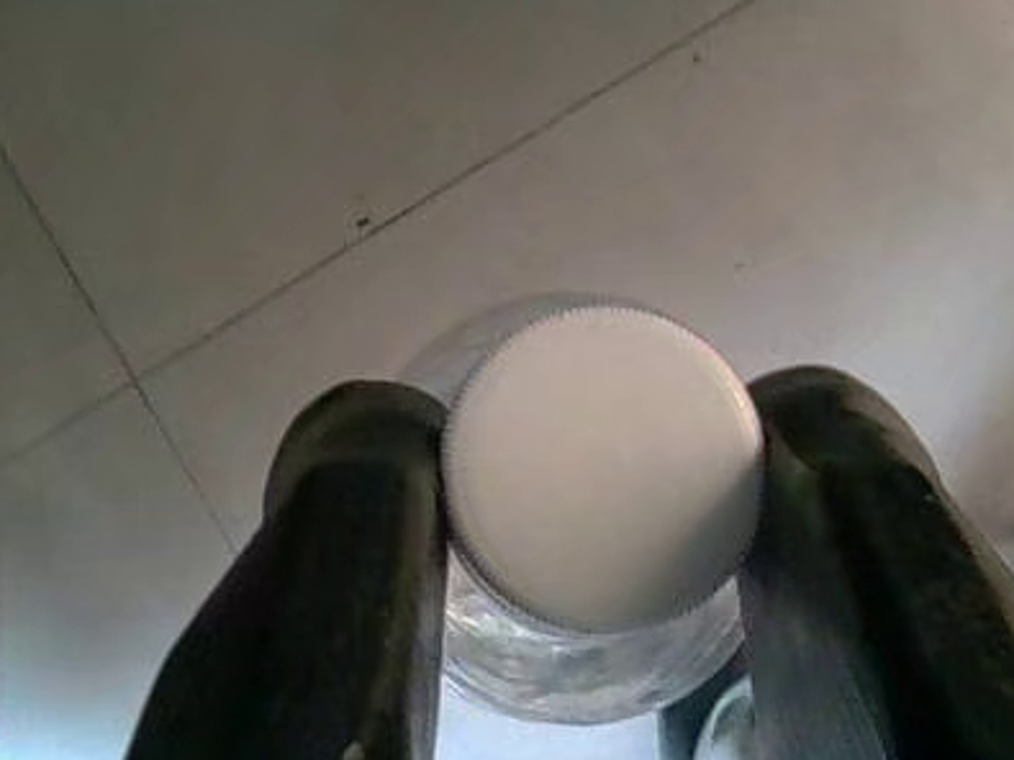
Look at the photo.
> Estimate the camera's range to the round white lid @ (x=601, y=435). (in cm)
9 centimeters
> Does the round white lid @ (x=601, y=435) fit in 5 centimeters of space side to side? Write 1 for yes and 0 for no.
1
